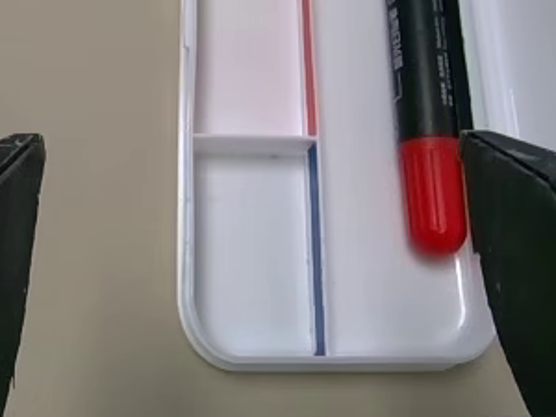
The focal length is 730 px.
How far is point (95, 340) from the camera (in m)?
0.20
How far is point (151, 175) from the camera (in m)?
0.22
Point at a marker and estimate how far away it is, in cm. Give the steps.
Pixel: (421, 63)
Edges: (391, 68), (450, 63)
Apparent size = sqrt((450 - 391)**2 + (68 - 63)**2) = 59 px
True size ~ 1.7 cm
Distance = focal length * true size / apparent size = 730 * 1.7 / 59 = 21.0 cm
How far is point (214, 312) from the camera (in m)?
0.20
